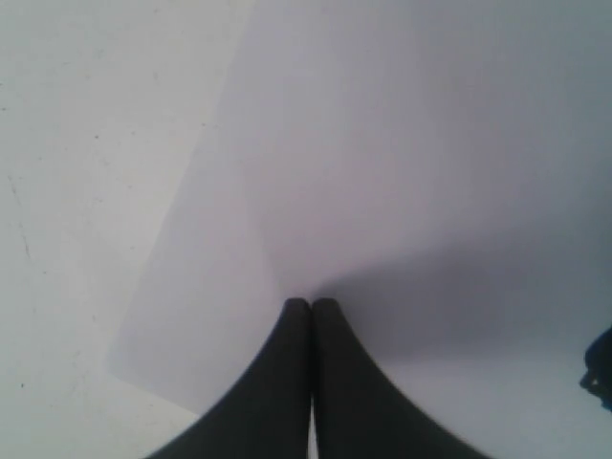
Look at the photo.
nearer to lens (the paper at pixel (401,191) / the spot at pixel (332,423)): The spot at pixel (332,423).
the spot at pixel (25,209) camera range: 4.8 inches.
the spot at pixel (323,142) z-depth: 4.6 inches.
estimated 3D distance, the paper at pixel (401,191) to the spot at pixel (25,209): 3.8 inches.
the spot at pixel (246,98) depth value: 4.6 inches.
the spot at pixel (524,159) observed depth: 4.5 inches.
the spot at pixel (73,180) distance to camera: 4.7 inches.
